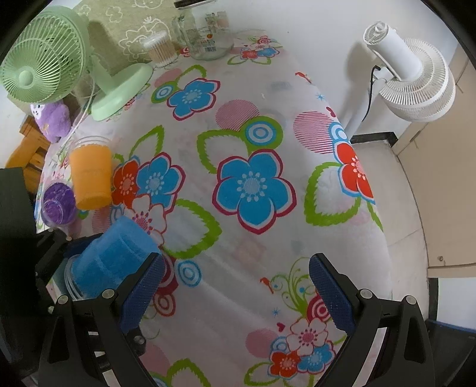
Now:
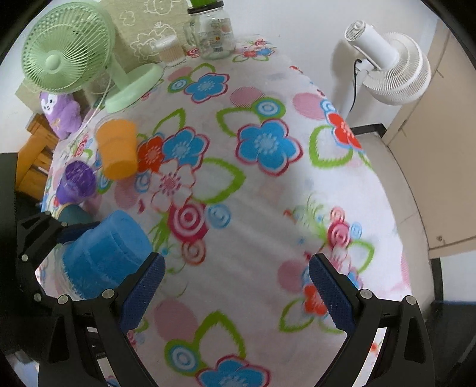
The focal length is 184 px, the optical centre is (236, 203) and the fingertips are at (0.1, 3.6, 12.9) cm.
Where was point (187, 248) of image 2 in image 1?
[158, 299]
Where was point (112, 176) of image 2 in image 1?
[86, 208]
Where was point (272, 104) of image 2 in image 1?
[267, 127]
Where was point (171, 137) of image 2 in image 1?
[146, 164]
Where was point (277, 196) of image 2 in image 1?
[255, 259]
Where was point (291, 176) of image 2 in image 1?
[276, 235]
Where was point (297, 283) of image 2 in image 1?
[265, 350]
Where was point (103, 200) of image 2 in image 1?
[82, 227]
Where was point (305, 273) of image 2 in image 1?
[275, 342]
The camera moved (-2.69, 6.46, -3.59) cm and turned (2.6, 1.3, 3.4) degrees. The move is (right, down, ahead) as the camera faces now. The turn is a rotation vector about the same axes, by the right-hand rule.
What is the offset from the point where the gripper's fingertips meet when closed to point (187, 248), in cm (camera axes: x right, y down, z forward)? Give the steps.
Same point in image 1: (158, 299)
Lens distortion: too large to triangulate
Estimated depth ≈ 19.2 cm
Right of the camera ≈ -5.4 cm
Down from the camera ≈ 5.0 cm
From the fingertips = (right, down, depth) - fingertips = (-5.4, 5.0, 19.2) - (0.1, 3.6, 12.9) = (-5.5, 1.4, 6.3) cm
Between the fingers? no
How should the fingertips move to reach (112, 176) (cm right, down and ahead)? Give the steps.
Same point in image 1: (86, 208)
Lens distortion: too large to triangulate
Estimated depth ≈ 21.8 cm
Right of the camera ≈ -17.8 cm
Down from the camera ≈ -3.9 cm
From the fingertips = (right, down, depth) - fingertips = (-17.8, -3.9, 21.8) - (0.1, 3.6, 12.9) = (-17.9, -7.5, 8.9) cm
Between the fingers? no
